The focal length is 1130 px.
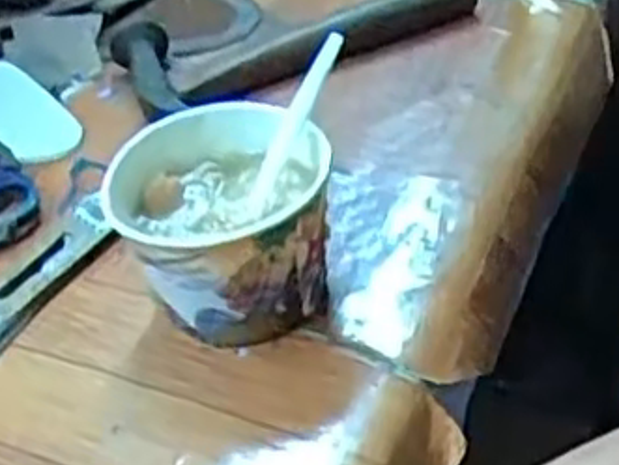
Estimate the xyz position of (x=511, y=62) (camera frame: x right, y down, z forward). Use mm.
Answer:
(117, -98, 648)

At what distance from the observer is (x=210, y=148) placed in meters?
0.545

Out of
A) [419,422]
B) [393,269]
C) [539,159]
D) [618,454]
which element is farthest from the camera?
[539,159]

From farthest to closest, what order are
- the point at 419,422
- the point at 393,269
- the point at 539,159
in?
the point at 539,159 > the point at 393,269 > the point at 419,422

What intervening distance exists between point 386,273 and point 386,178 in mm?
72

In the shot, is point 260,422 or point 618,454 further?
point 260,422

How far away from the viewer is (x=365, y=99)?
644 millimetres

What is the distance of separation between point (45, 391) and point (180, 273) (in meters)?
0.090

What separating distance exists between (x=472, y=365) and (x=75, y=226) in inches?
8.62

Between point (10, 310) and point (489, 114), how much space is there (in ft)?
0.894

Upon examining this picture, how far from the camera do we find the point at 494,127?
0.613 meters

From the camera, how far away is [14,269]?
1.944 ft

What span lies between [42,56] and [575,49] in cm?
33.7

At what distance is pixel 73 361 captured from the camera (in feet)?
1.753

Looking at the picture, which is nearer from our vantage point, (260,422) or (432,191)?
(260,422)

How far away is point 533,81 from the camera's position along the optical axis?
25.31 inches

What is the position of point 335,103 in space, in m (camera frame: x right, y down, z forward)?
(0.015, -0.073, 0.641)

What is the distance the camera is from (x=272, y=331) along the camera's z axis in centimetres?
51.8

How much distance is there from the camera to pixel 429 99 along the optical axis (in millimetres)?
630

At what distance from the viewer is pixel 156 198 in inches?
20.73

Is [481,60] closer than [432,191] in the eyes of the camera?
No

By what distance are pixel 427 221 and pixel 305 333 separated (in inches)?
3.63

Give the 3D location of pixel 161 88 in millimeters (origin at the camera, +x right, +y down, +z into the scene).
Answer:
(-86, -84, 657)
